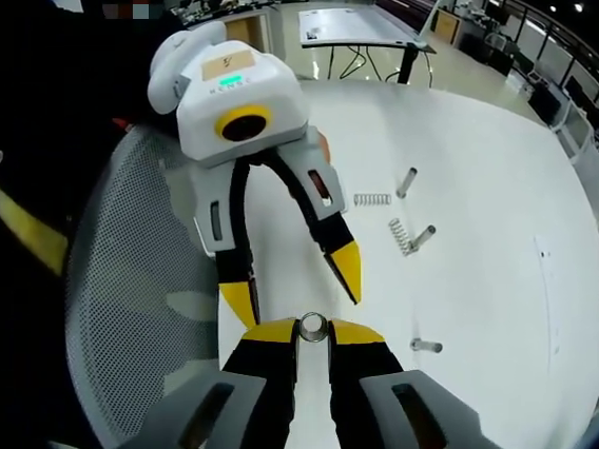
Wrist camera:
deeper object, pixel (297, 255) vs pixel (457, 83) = Pixel (457, 83)
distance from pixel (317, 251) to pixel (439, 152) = 30.2 cm
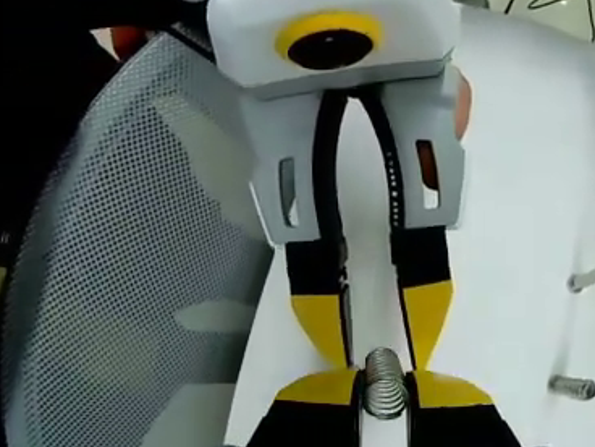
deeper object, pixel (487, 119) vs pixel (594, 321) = Pixel (487, 119)
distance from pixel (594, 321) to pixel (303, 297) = 25.9 cm
